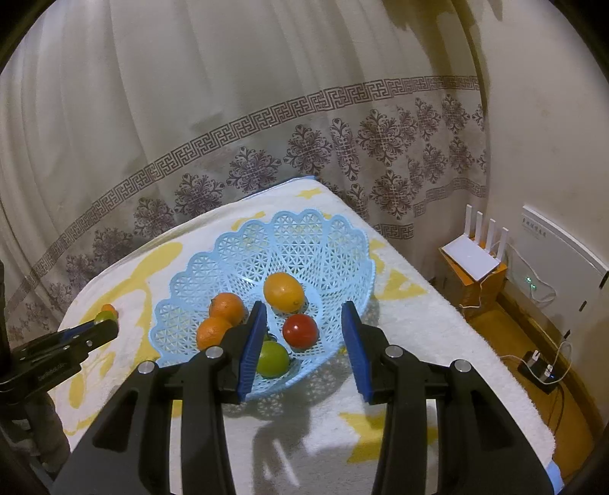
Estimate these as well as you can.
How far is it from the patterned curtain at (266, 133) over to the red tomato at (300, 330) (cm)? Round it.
About 49 centimetres, straight-line.
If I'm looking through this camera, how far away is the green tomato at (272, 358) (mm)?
I'd estimate 149 millimetres.
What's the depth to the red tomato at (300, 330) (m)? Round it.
0.17 metres, roughly.
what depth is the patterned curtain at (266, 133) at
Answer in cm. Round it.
That's 51 centimetres.
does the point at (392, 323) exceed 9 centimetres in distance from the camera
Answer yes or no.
yes
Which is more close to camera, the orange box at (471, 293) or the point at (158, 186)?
The point at (158, 186), it seems.
